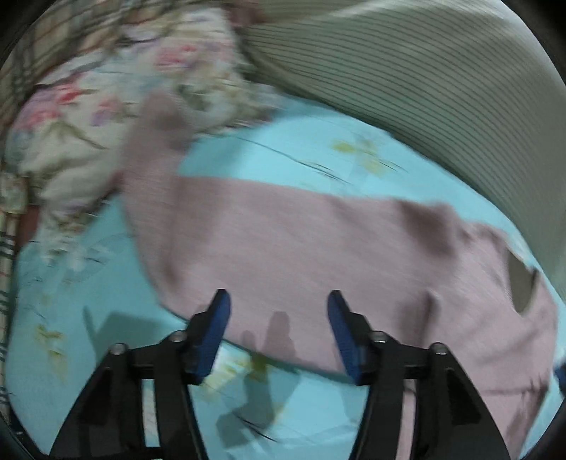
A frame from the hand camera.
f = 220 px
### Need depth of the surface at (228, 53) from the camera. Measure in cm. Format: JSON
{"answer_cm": 23.3}

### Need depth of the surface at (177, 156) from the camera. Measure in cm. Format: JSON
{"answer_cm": 23.5}

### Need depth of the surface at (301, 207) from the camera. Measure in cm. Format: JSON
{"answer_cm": 19.8}

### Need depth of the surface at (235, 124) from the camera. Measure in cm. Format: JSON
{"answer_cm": 25.8}

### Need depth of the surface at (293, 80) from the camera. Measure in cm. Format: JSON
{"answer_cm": 26.6}

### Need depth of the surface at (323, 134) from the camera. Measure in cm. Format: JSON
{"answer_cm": 24.4}

